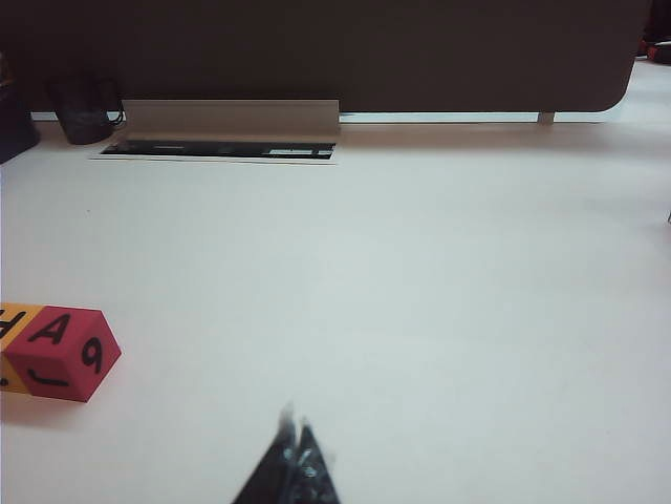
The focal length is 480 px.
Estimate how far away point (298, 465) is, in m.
0.082
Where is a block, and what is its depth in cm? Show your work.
Pixel: (66, 349)
Edge pixels: (32, 394), (93, 310)
Size in pixels = √((93 − 32)² + (394 − 310)²) = 104 px
Actual size ≈ 8.0 cm
Depth = focal length × actual size ÷ size in pixels = 480 × 8.0 ÷ 104 = 36.9 cm
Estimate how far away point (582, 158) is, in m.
0.655
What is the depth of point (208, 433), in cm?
34.1
